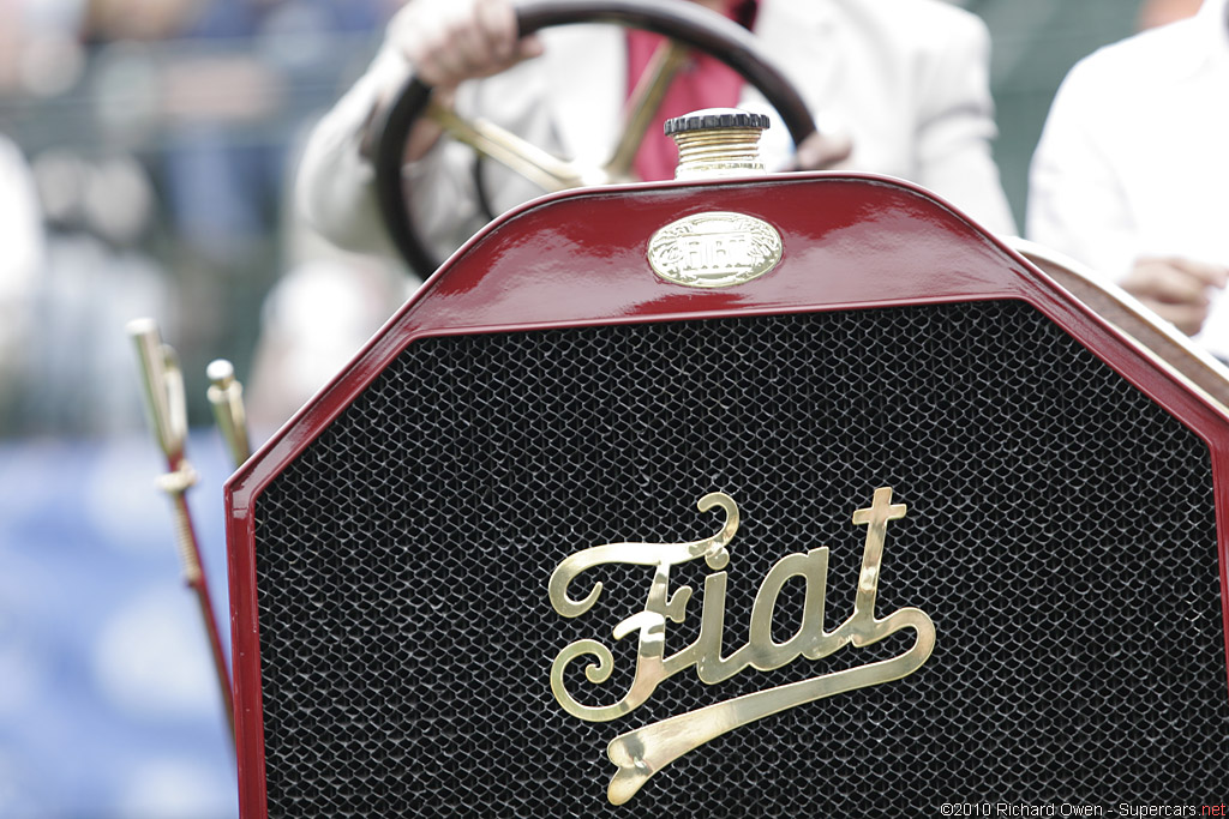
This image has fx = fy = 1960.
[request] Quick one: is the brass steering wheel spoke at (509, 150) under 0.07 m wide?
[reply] yep
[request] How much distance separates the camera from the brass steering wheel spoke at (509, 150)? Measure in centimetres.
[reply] The brass steering wheel spoke at (509, 150) sits about 167 cm away.
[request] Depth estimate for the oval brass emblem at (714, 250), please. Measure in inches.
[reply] 50 in from the camera.
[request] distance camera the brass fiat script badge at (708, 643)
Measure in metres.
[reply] 1.28 m, roughly.
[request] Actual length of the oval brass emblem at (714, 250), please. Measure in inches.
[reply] It's about 3 in long.
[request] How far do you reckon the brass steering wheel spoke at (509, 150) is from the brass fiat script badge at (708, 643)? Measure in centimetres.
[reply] Straight line: 56 cm.
